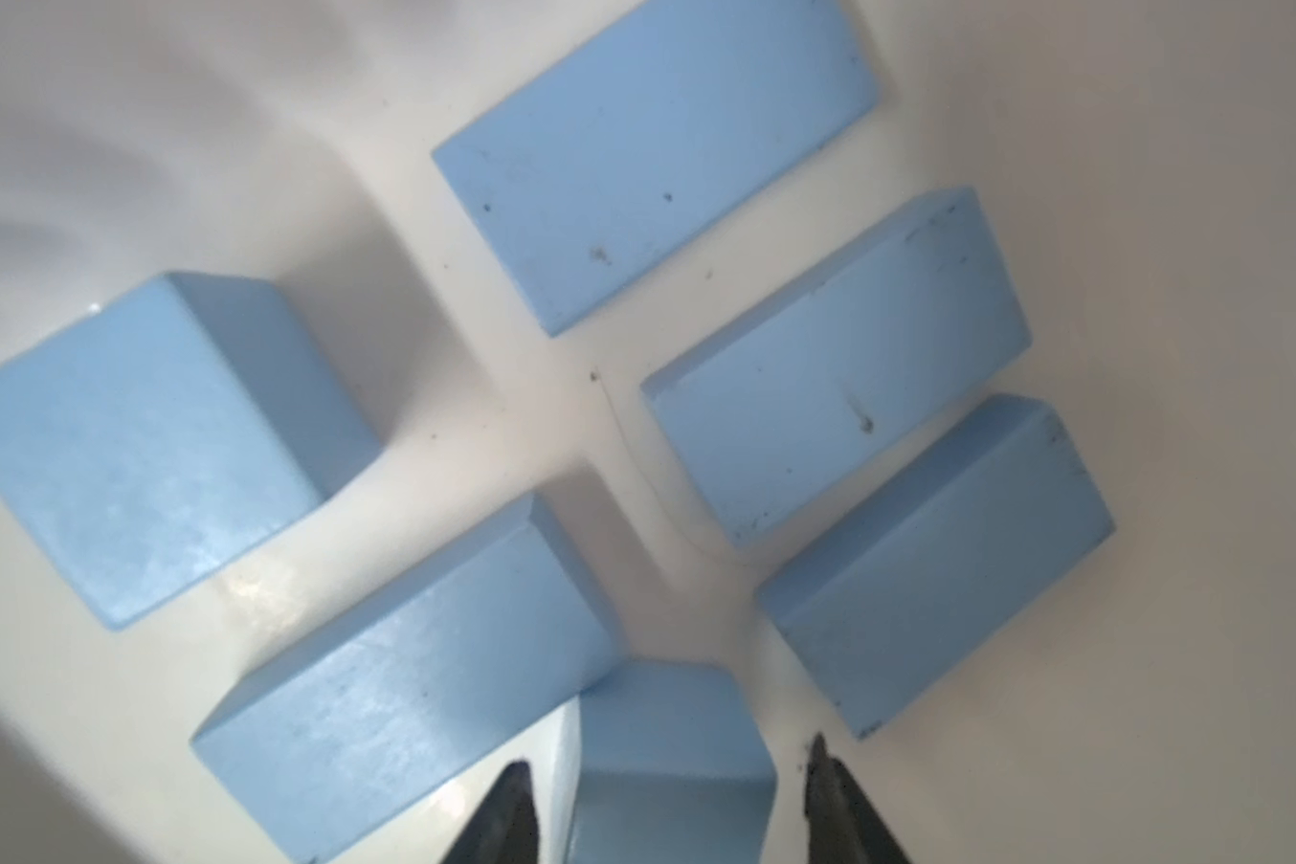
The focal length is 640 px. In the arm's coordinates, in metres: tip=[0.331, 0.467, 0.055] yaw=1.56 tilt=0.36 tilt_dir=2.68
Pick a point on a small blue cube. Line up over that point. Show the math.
Small blue cube: at (667, 831)
Where the gripper would land: (679, 795)
Gap right in the picture: about -0.003 m
Gap up in the picture: about 0.000 m
Picture right, in the arm's axes = (cos(yaw), sin(yaw)) = (cos(1.56), sin(1.56)) = (0.011, 1.000)
Picture up, in the arm's axes = (-sin(yaw), cos(yaw)) = (-1.000, 0.011)
Move = gap right * picture right + gap up * picture up = -0.003 * (0.011, 1.000) + 0.000 * (-1.000, 0.011) = (0.000, -0.003) m
New position = tip + move = (0.331, 0.467) + (0.000, -0.003) = (0.331, 0.464) m
Distance to move = sqrt(0.000^2 + (-0.003)^2) = 0.003 m
Lined up to begin with (within 0.02 m)? 0.003 < 0.02, so yes
